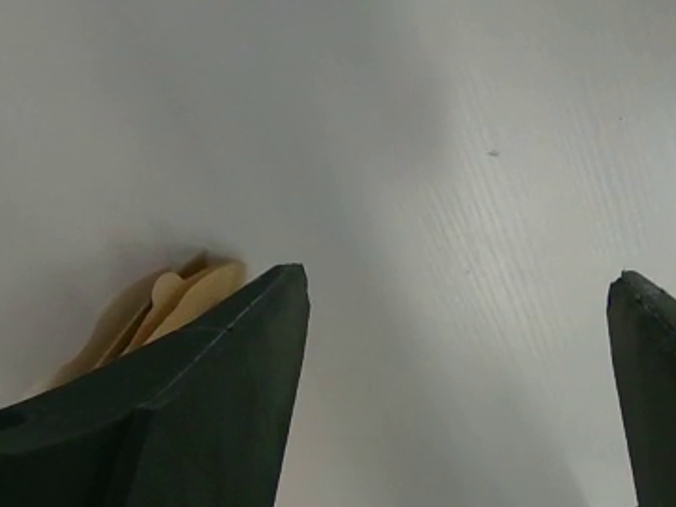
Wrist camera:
- If I'm looking through this camera, how far away is point (543, 21)?
(1) 7.6 in
(2) 13.2 in
- 2
- Tell me by how much point (492, 442) is farther from the camera than point (246, 352).
(1) 6.6 in
(2) 11.0 in
- 2
- How much depth separates point (169, 395) from point (76, 216)?
(1) 4.3 in
(2) 18.0 in
(3) 6.9 in
(4) 11.1 in
- 4
- I need to know which is nearer the camera, point (584, 417) or point (635, 462).
(1) point (584, 417)
(2) point (635, 462)
- 2
